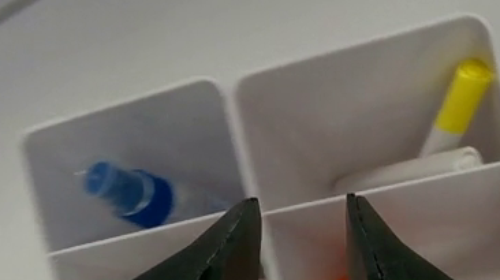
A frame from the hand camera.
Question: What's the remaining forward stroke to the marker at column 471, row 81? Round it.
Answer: 6 cm.

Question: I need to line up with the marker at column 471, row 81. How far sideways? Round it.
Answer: 6 cm to the right.

